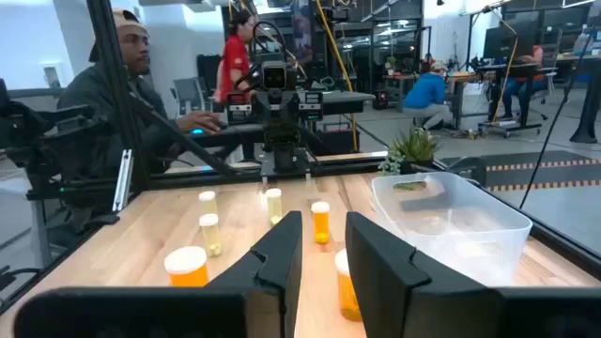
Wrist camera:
Give the distance from the end effector fingertips to the round white cap seen at x=320, y=207. Around 36.2 cm
